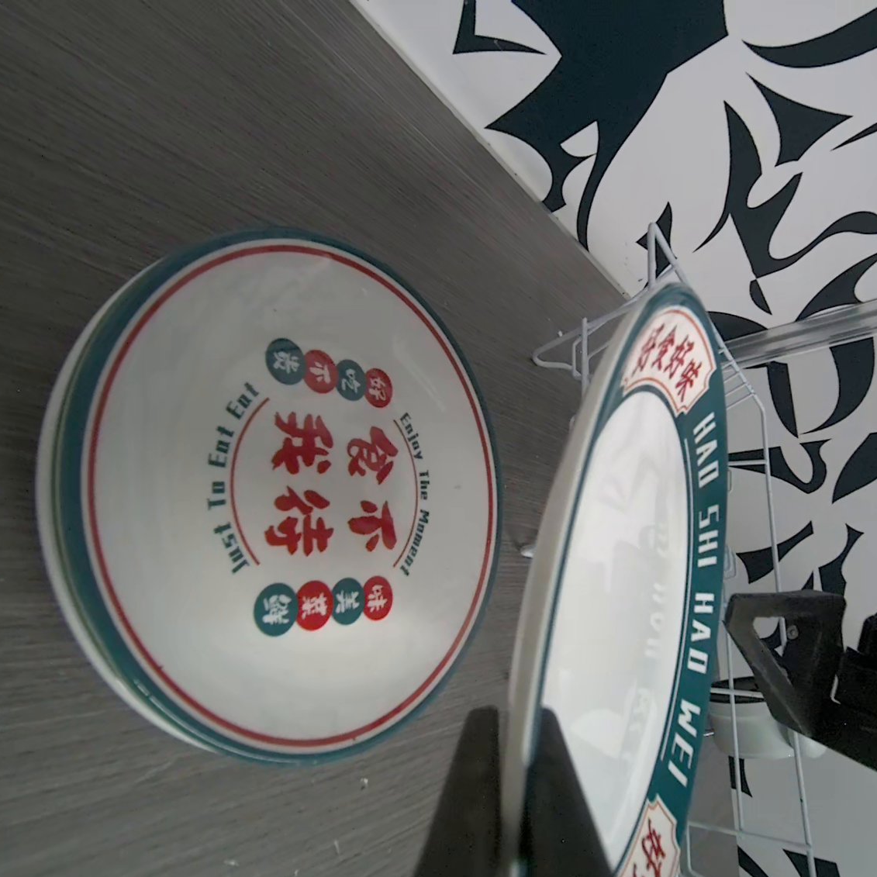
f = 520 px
### How wide is the larger plate at pixel x=267, y=447, so I know how far to open the claw? (Unit: cm)
20.4 cm

### I'd like the distance from the camera to the larger plate at pixel x=267, y=447. (Unit: cm)
22.0 cm

